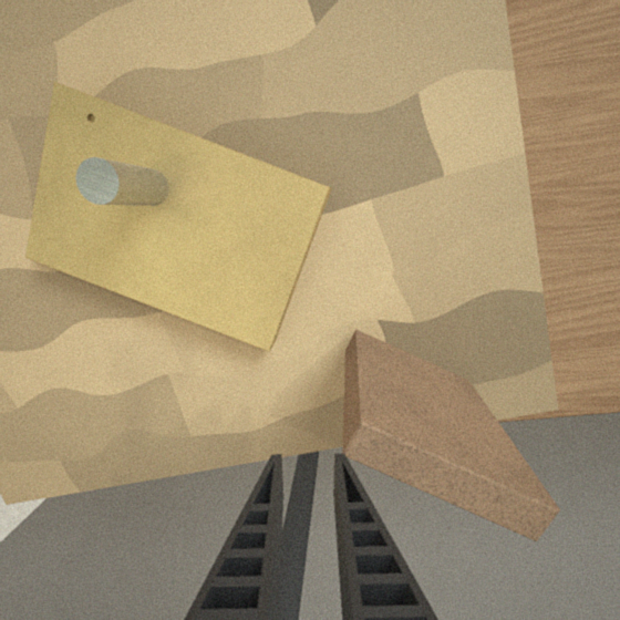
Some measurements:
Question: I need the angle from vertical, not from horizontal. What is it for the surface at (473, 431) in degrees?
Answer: 0 deg

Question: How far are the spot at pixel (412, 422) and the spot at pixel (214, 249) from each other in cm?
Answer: 14.5 cm

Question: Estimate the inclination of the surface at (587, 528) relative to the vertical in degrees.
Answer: 0 deg

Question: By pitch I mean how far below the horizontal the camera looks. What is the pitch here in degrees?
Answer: 75 deg

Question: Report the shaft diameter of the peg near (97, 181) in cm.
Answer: 2.0 cm

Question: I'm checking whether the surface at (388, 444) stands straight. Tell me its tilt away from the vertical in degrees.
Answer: 90 deg

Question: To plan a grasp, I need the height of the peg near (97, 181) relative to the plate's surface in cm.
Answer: 5.1 cm

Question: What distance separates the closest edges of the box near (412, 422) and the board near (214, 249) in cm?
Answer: 4.5 cm

